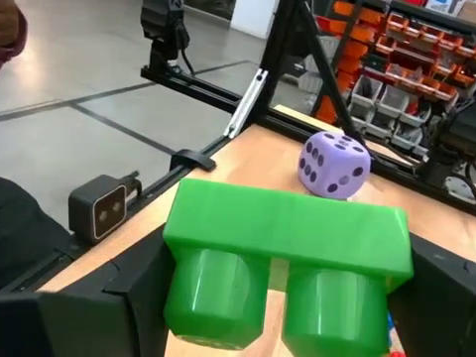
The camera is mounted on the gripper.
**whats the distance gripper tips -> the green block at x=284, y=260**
approximately 3.1 cm

